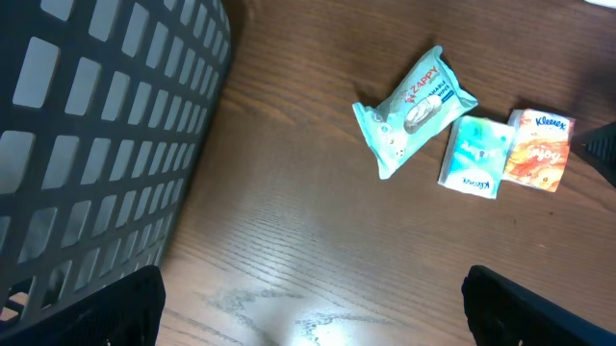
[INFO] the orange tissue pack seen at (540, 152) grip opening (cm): 5.0
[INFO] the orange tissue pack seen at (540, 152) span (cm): 7.2
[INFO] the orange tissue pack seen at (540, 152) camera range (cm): 29.8
